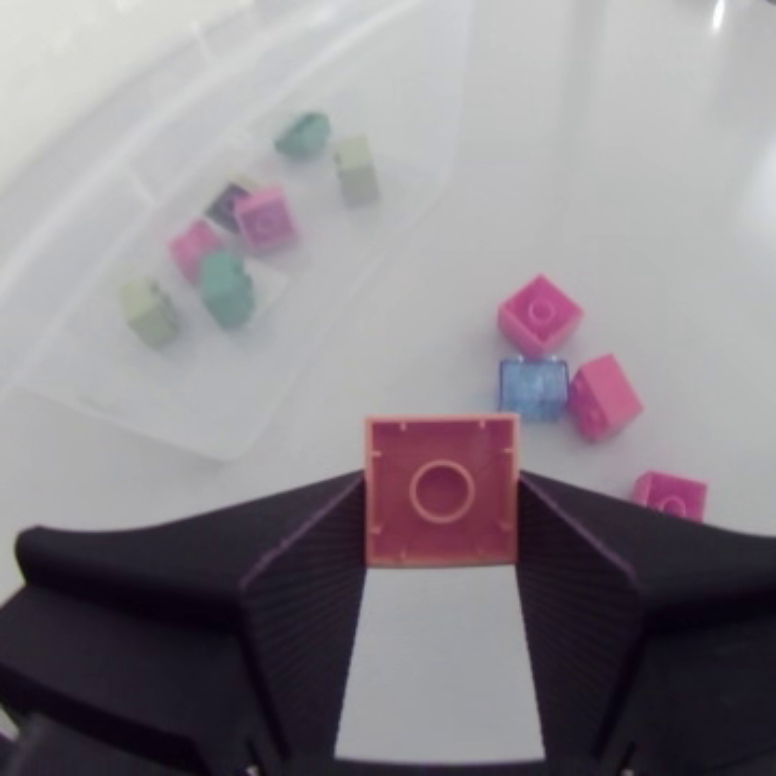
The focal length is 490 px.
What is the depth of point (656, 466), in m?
0.223
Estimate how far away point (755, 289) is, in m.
0.267
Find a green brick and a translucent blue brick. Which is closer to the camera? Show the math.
Green brick: pixel (147, 309), depth ≈ 12.2 cm
Translucent blue brick: pixel (531, 376), depth ≈ 21.7 cm
Comparison: 12.2 < 21.7
Closer to the camera: green brick
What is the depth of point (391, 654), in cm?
18.9
